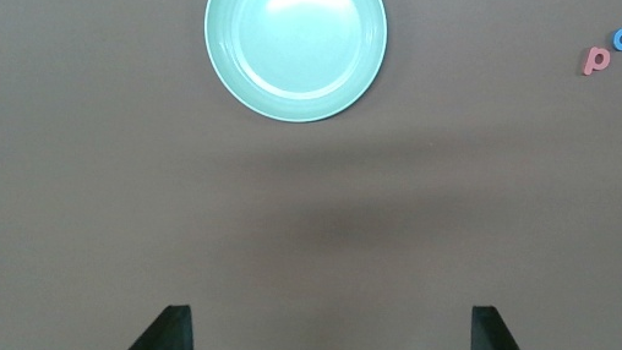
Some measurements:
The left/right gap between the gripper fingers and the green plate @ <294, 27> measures 67 millimetres left.
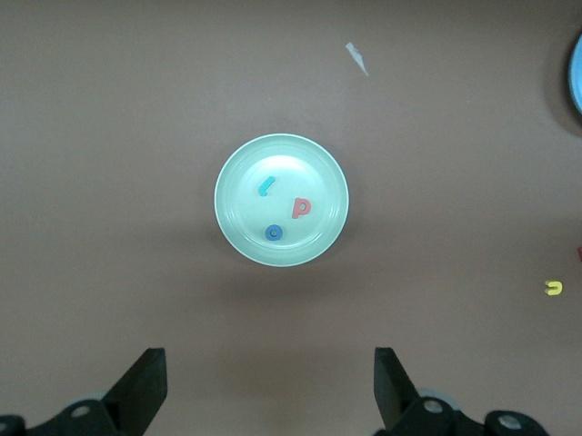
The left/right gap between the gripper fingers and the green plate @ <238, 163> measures 71 millimetres left.
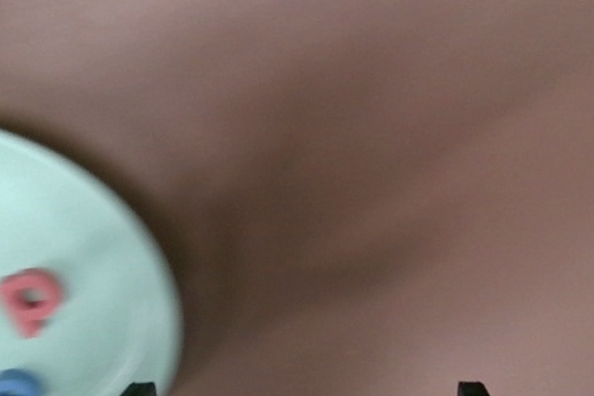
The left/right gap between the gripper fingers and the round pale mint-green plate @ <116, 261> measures 96 millimetres left.
